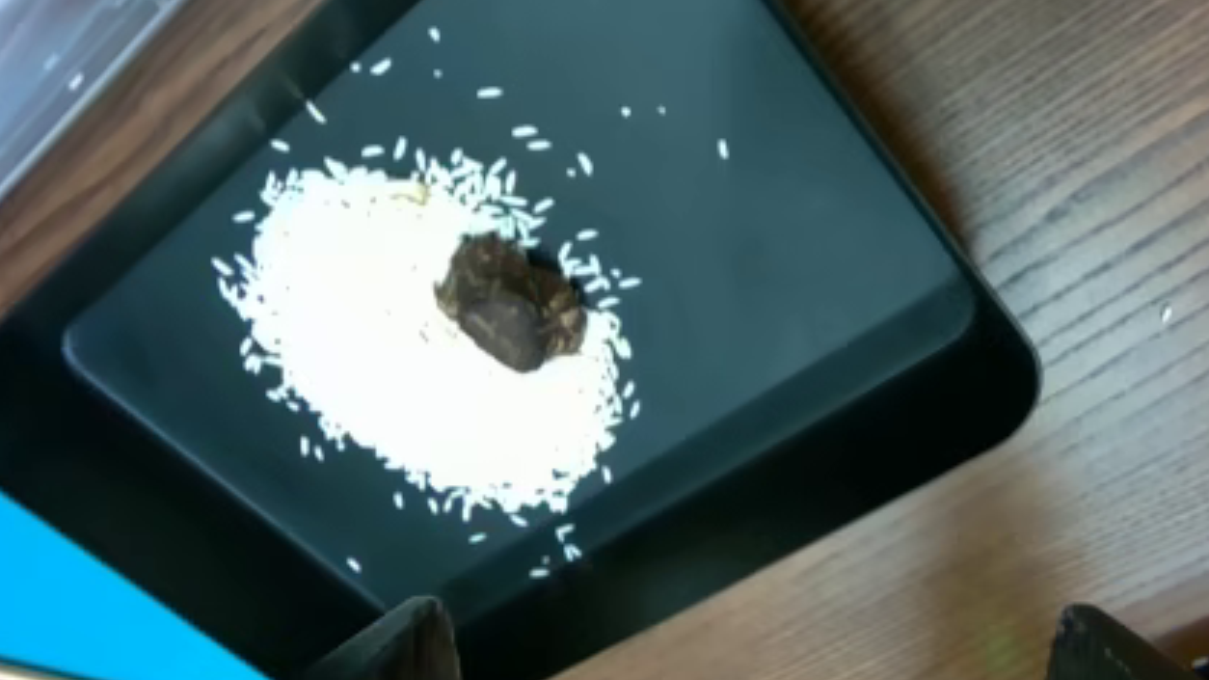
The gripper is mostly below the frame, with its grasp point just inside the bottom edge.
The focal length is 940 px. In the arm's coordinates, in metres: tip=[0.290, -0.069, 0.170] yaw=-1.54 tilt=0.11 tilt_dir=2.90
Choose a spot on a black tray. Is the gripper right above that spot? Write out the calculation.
Black tray: at (834, 366)
Going straight down, the gripper lands at: (770, 101)
Error right in the picture ~ 0.020 m
Error up in the picture ~ -0.083 m
Picture right, in the arm's axes = (cos(yaw), sin(yaw)) = (cos(-1.54), sin(-1.54)) = (0.031, -1.000)
Picture up, in the arm's axes = (-sin(yaw), cos(yaw)) = (1.000, 0.031)
Move = error right * picture right + error up * picture up = 0.020 * (0.031, -1.000) + (-0.083) * (1.000, 0.031) = (-0.082, -0.023) m
Goal = tip + move = (0.290, -0.069) + (-0.082, -0.023) = (0.208, -0.092) m
Length of the move = sqrt((-0.082)**2 + (-0.023)**2) = 0.085 m
Lined up (within 0.02 m)? 0.085 >= 0.02, so no
